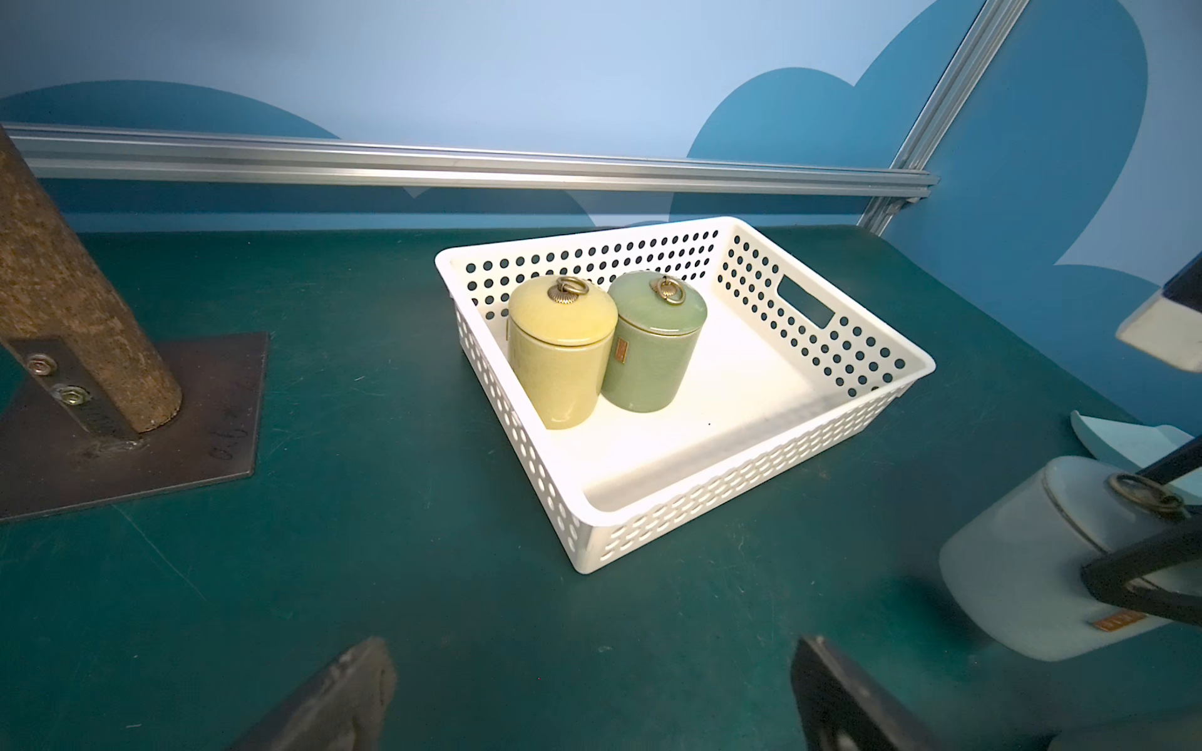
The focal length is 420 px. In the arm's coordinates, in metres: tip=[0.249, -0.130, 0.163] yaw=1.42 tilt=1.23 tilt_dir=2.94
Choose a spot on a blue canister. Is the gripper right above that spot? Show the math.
Blue canister: pixel (1027, 565)
Spot straight below the gripper: (544, 746)
Error right in the image ≈ 0.248 m
Error up in the image ≈ 0.067 m
Image right, in the arm's axes = (cos(yaw), sin(yaw)) = (cos(1.42), sin(1.42)) = (0.150, 0.989)
Image up, in the arm's axes = (-sin(yaw), cos(yaw)) = (-0.989, 0.150)
Move = error right × image right + error up × image up = 0.248 × (0.150, 0.989) + 0.067 × (-0.989, 0.150) = (-0.029, 0.255) m
Target = tip + move = (0.249, -0.130) + (-0.029, 0.255) = (0.220, 0.125) m
Distance to move = √((-0.029)² + 0.255²) = 0.257 m
Lined up (within 0.02 m)? 0.257 ≥ 0.02, so no
